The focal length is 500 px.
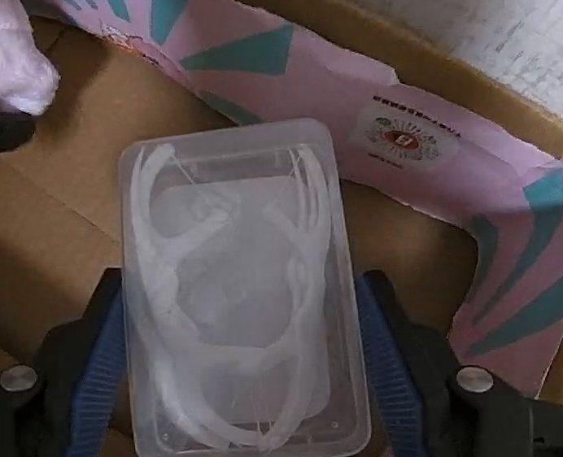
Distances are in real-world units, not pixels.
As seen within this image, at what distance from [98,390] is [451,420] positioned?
60mm

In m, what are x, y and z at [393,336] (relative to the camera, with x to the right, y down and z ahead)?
(0.021, 0.021, 0.092)

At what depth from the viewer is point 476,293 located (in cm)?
20.7

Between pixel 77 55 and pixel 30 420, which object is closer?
pixel 30 420

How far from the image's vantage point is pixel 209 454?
0.107 metres

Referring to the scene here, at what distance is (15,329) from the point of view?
0.696 feet

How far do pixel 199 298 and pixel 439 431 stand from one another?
6.4 centimetres

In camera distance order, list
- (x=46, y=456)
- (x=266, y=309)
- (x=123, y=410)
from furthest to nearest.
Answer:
1. (x=123, y=410)
2. (x=266, y=309)
3. (x=46, y=456)

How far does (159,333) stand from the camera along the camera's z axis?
0.112 m

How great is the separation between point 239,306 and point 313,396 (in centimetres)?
2.7

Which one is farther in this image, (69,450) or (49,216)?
(49,216)

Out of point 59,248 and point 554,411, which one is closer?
point 554,411

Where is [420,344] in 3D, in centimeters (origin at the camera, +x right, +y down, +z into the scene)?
(2.5, 2.2, 8.9)

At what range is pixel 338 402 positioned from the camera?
0.110 m

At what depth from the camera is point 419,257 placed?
0.219m

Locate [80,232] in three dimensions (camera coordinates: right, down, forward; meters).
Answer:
(-0.091, 0.004, 0.216)

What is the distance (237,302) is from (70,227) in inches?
5.22

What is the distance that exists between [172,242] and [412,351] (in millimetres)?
62

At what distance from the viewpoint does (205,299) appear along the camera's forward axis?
115 mm

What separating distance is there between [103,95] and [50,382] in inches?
7.03

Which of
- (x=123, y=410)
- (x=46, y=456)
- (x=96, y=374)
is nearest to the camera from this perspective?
(x=46, y=456)

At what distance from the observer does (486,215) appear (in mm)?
200

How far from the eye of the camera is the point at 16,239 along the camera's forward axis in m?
0.215
